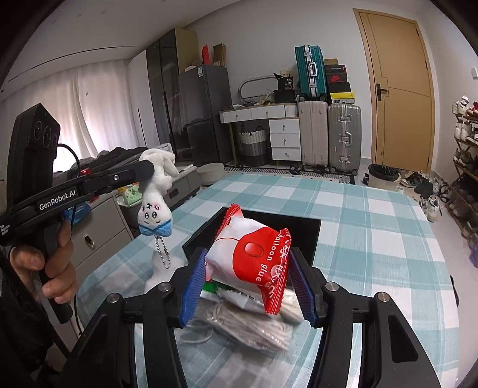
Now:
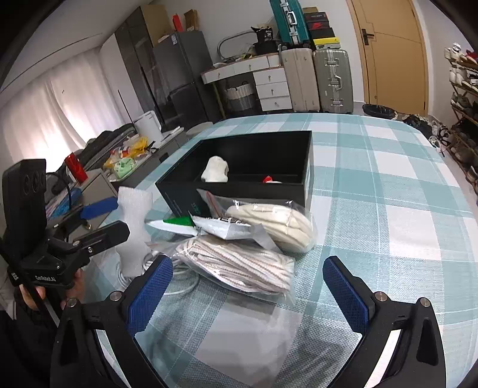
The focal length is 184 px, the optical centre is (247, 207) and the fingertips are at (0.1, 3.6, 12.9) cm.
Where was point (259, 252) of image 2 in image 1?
[267, 321]
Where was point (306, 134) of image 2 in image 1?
[317, 223]
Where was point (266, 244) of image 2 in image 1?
[273, 317]
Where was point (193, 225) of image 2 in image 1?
[216, 292]
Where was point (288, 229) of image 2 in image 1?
[292, 308]
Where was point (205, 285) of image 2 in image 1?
[218, 338]
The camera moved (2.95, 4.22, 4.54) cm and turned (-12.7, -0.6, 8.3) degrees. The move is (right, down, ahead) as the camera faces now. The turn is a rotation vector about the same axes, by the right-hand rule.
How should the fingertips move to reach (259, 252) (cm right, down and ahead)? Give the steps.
Match in image 1: (267, 321)
Lens distortion: too large to triangulate
Depth by eye ≈ 14.1 cm
Right of the camera ≈ 0.9 cm
Down from the camera ≈ 3.6 cm
From the fingertips = (right, down, depth) − fingertips = (0.9, 3.6, 14.1) − (0.1, 3.6, 12.9) = (0.8, 0.0, 1.2) cm
If I closed now, would that point be between the fingertips? maybe
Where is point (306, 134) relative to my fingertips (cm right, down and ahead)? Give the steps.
Match in image 1: (317, 223)
Lens distortion: too large to triangulate
Depth by eye ≈ 20.9 cm
Right of the camera ≈ 7.4 cm
Down from the camera ≈ -9.1 cm
From the fingertips = (right, down, depth) − fingertips = (7.4, -9.1, 20.9) − (0.1, 3.6, 12.9) = (7.3, -12.7, 8.0) cm
If I closed now, would that point be between the fingertips? no
